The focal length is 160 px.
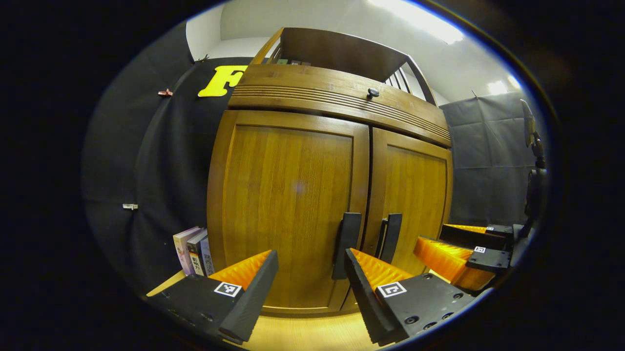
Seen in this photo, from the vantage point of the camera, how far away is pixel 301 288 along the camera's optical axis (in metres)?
0.243

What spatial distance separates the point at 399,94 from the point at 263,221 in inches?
17.75

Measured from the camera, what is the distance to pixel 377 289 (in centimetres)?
6.6

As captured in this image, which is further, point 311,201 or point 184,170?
point 184,170

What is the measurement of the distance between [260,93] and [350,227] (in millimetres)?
316

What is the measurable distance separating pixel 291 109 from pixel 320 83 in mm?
100

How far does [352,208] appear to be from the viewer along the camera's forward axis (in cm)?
25.9

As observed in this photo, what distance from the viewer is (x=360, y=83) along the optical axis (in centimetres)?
28.7

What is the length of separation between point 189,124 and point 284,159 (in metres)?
0.730

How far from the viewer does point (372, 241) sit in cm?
25.8

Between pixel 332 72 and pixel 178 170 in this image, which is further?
pixel 178 170

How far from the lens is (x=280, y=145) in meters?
0.256

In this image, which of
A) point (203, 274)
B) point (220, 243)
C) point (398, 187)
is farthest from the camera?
point (203, 274)

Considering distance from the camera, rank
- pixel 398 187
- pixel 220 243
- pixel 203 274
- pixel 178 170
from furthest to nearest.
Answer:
pixel 178 170
pixel 203 274
pixel 398 187
pixel 220 243

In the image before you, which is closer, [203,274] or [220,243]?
[220,243]

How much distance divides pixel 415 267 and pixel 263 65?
673 millimetres

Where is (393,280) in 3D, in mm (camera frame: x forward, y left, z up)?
(75, -58, -81)

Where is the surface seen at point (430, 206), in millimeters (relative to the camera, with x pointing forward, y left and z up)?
(277, -275, -75)

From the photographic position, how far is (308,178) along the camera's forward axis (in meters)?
0.258

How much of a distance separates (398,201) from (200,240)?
52.0 centimetres

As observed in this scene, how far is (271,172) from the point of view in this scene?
252mm

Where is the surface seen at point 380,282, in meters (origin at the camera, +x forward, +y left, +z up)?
(0.076, -0.047, -0.081)

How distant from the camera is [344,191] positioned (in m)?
0.262
